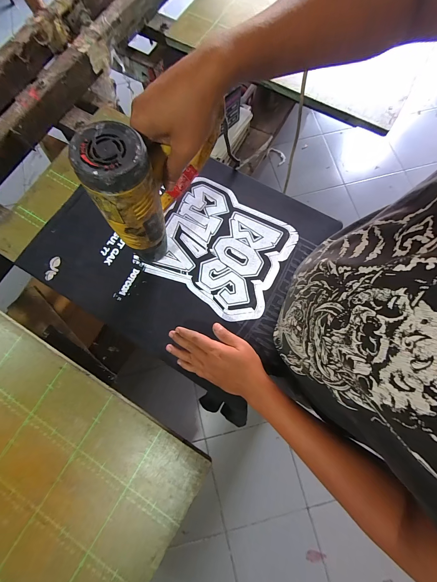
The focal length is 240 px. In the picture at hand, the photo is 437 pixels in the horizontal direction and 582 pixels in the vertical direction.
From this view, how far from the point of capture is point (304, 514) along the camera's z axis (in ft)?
3.89

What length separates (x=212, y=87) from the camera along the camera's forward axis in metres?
0.23

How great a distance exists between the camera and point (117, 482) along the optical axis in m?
0.39

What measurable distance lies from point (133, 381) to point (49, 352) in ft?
2.35

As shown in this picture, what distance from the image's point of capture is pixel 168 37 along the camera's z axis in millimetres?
617

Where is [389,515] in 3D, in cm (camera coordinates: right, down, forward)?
(18.4, 24.1, 26.0)

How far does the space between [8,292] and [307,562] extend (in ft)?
6.14

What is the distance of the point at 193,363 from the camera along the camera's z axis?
40.2 cm

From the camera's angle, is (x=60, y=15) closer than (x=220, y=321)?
No

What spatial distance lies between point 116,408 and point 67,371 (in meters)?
0.11

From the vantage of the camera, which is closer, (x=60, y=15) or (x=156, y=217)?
(x=156, y=217)

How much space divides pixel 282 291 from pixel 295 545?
1425 mm

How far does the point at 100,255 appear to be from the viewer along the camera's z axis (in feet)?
1.55

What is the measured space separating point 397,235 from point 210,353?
0.28 meters

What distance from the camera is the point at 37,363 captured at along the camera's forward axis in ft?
1.41

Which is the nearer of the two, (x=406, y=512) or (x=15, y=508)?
(x=406, y=512)

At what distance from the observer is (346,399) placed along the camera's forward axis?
0.834 ft

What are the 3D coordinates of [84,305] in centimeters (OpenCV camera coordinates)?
(-24.5, 2.6, 44.3)

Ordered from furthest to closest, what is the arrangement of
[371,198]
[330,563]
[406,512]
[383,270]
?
[371,198]
[330,563]
[406,512]
[383,270]

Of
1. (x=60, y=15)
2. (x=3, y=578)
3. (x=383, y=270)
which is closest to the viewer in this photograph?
(x=383, y=270)

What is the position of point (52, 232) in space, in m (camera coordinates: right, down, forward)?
(-0.334, -0.117, 0.486)

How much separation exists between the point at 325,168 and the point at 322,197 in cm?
22.0

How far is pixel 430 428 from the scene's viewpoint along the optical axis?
170 mm
